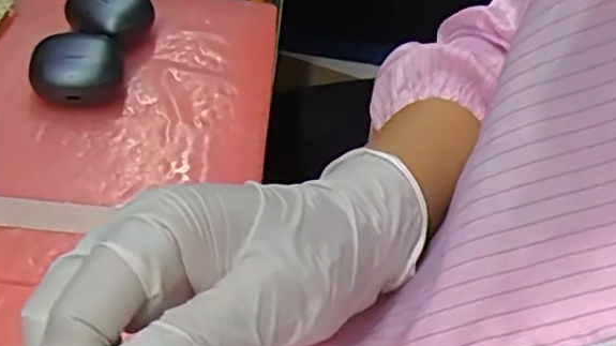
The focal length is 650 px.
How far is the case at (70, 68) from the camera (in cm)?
40.3
